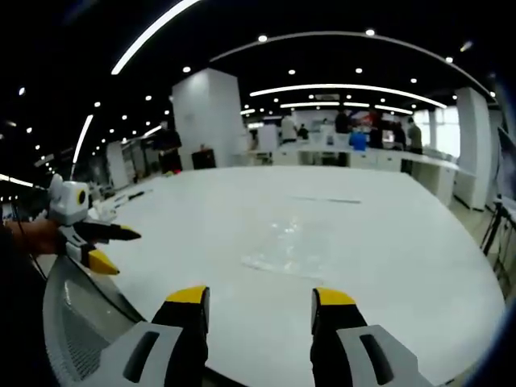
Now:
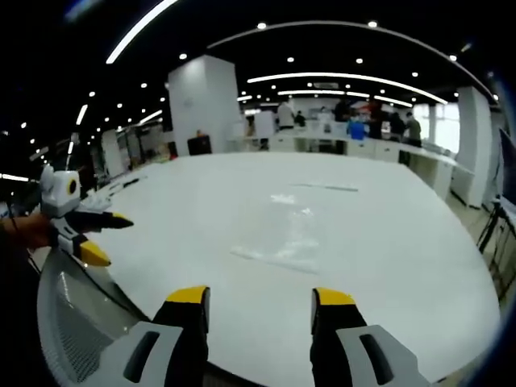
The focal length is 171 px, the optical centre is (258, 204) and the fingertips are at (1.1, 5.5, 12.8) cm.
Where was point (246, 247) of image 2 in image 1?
[251, 258]
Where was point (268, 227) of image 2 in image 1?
[272, 239]
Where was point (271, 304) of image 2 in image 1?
[274, 311]
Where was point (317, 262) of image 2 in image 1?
[320, 270]
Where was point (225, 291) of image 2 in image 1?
[229, 299]
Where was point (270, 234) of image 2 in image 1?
[274, 245]
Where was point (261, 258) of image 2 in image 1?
[265, 267]
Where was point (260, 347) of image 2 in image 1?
[262, 352]
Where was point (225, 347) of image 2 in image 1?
[226, 354]
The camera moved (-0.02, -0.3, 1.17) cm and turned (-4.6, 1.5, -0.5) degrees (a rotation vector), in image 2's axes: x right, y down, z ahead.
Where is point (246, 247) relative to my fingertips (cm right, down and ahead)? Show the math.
Same point in image 1: (251, 258)
Lens distortion: small
With the camera's turn undone = (251, 258) rotated by (4.6, -1.5, 0.5) degrees = (246, 243)
Shift in y = 243 − 247 = -4 px, too small to triangulate
Depth by eye ≈ 32.8 cm
Right of the camera ≈ -2.4 cm
Down from the camera ≈ 8.5 cm
Offset = (right, down, depth) − fingertips = (-2.4, 8.5, 32.8) − (1.1, 5.5, 12.8) = (-3.5, 3.0, 20.0) cm
Between the fingers? no
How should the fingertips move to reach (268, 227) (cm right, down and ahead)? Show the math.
Same point in image 1: (272, 239)
Lens distortion: small
With the camera's turn undone = (272, 239) rotated by (4.6, -1.5, 0.5) degrees = (267, 225)
Shift in y = 225 − 227 = -2 px, too small to triangulate
Depth by eye ≈ 38.3 cm
Right of the camera ≈ 2.3 cm
Down from the camera ≈ 5.3 cm
Offset = (right, down, depth) − fingertips = (2.3, 5.3, 38.3) − (1.1, 5.5, 12.8) = (1.2, -0.2, 25.5) cm
Between the fingers? no
